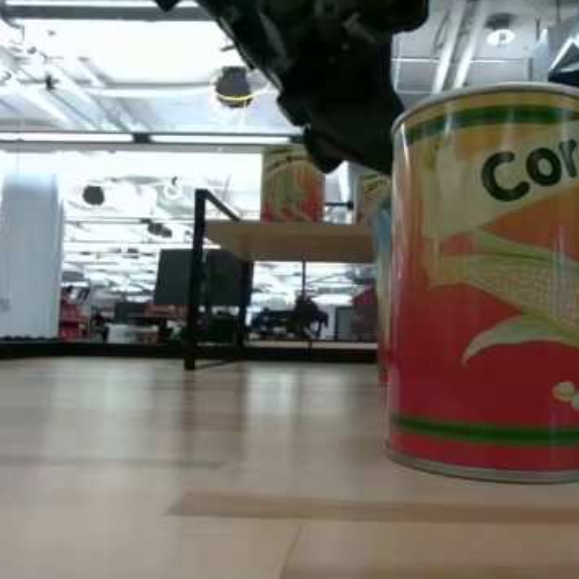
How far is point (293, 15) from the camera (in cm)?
22.0
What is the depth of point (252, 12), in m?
0.224
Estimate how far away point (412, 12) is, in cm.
32.7
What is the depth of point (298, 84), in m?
0.318
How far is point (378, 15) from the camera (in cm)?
31.7
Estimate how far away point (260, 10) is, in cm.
22.1
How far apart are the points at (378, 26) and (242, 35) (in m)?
0.083
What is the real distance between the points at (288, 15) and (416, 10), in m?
0.138
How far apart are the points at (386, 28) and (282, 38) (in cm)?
12.9
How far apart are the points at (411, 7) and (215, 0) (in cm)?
11.5
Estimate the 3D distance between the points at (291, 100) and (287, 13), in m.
0.103
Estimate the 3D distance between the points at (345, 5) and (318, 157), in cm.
10.5
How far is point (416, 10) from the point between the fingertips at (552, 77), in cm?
16.8
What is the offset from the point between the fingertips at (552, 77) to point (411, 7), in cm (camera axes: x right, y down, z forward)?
-12.6, 0.4, -11.9
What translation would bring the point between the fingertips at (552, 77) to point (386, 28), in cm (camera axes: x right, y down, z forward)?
-14.1, 1.1, -10.8
